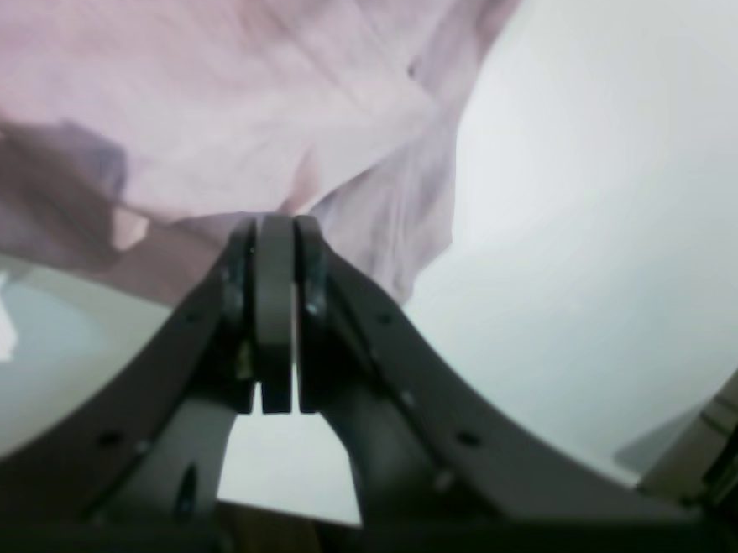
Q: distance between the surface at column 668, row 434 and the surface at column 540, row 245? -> 24.6 centimetres
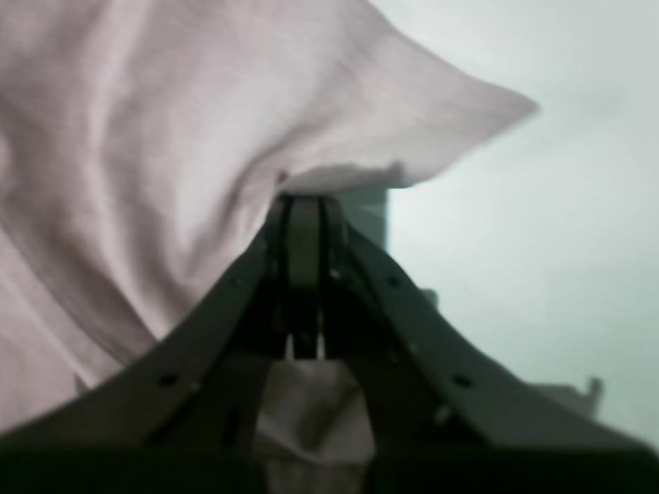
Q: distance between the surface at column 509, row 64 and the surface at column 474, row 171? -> 3.2 centimetres
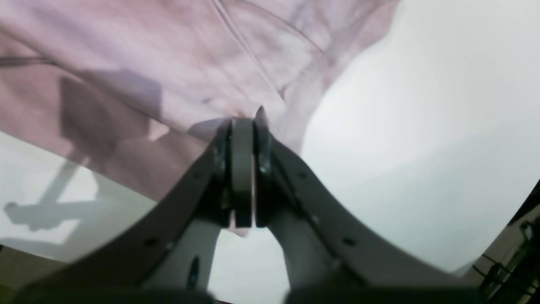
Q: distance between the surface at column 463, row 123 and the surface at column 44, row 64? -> 30.7 centimetres
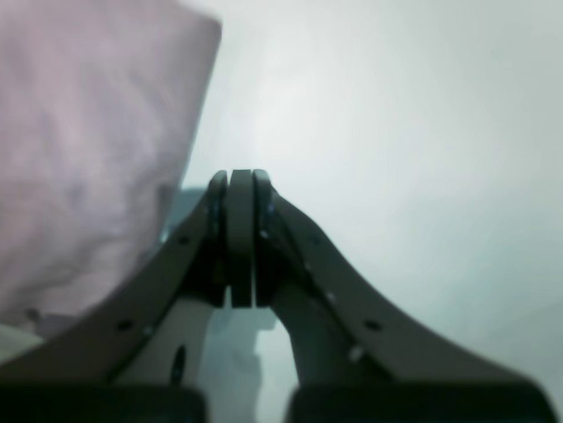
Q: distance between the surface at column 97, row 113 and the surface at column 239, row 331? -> 14.4 centimetres
